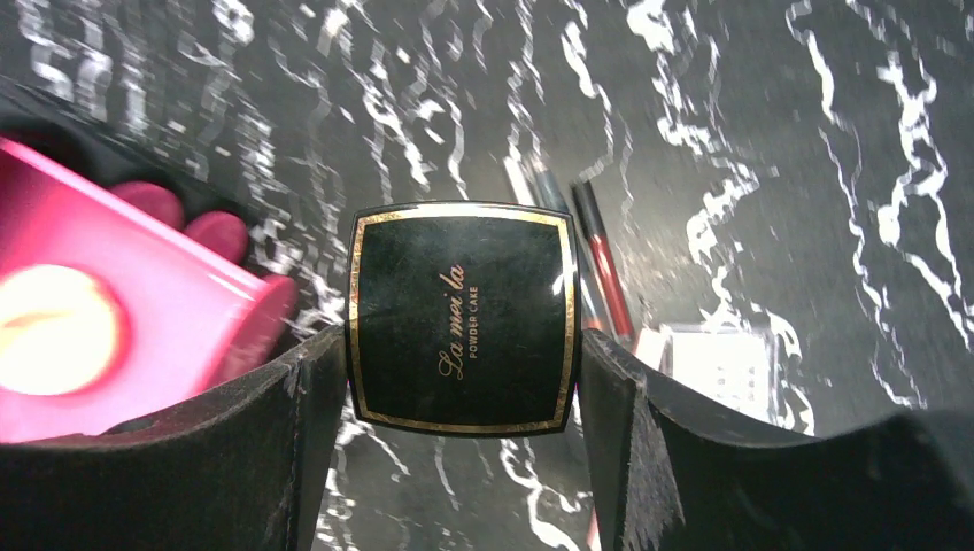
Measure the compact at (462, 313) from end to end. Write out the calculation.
True span ≈ 6.3 cm
Edge pixels: (462, 202), (462, 434)
Span in pixels = 434 - 202 = 232 px
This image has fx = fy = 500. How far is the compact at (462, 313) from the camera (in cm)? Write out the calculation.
Distance from the camera = focal length · true span / span in pixels = 500 · 6.3 / 232 = 13.6 cm
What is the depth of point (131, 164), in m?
0.255
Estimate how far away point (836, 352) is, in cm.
28.8
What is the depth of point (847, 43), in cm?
31.0
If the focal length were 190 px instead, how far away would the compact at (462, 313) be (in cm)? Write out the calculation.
Distance from the camera = focal length · true span / span in pixels = 190 · 6.3 / 232 = 5.2 cm
